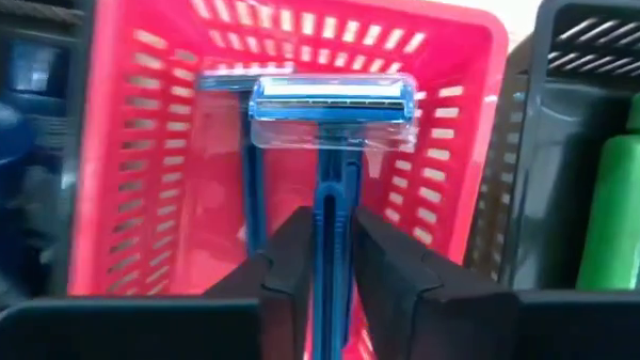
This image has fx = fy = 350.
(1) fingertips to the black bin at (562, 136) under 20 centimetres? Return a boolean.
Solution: true
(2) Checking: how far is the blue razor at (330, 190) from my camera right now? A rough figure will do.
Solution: about 10 centimetres
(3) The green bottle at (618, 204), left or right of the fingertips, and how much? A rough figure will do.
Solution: 12 centimetres right
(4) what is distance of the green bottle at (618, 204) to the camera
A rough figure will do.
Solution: about 14 centimetres
